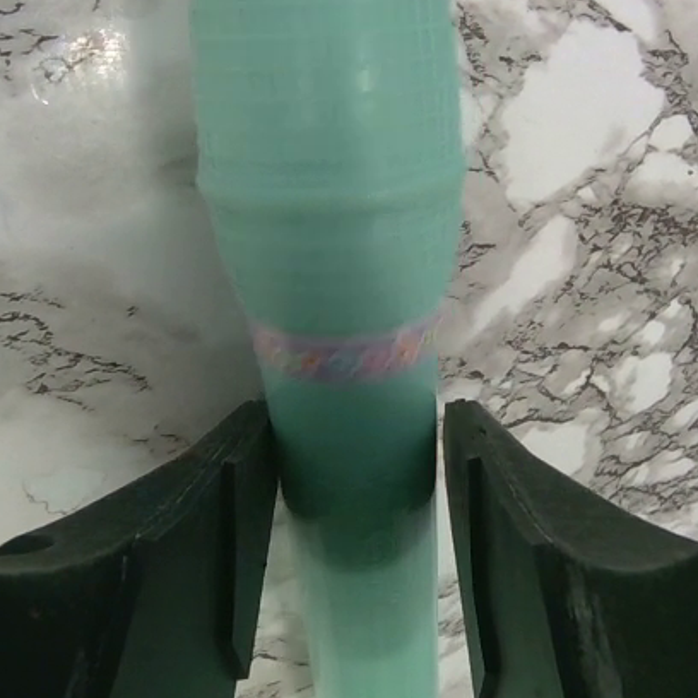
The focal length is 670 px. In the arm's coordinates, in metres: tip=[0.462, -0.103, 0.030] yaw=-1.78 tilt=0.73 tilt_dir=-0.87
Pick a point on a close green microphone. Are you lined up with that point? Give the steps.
Close green microphone: at (324, 170)
Spot straight below the gripper: (360, 415)
Error right in the image ≈ -0.019 m
Error up in the image ≈ 0.055 m
Image right, in the arm's axes = (cos(yaw), sin(yaw)) = (cos(-1.78), sin(-1.78)) = (-0.208, -0.978)
Image up, in the arm's axes = (-sin(yaw), cos(yaw)) = (0.978, -0.208)
Move = error right × image right + error up × image up = -0.019 × (-0.208, -0.978) + 0.055 × (0.978, -0.208) = (0.058, 0.007) m
Goal = tip + move = (0.462, -0.103) + (0.058, 0.007) = (0.520, -0.096) m
Length of the move = √(0.058² + 0.007²) = 0.058 m
Lined up (within 0.02 m)? 0.058 ≥ 0.02, so no
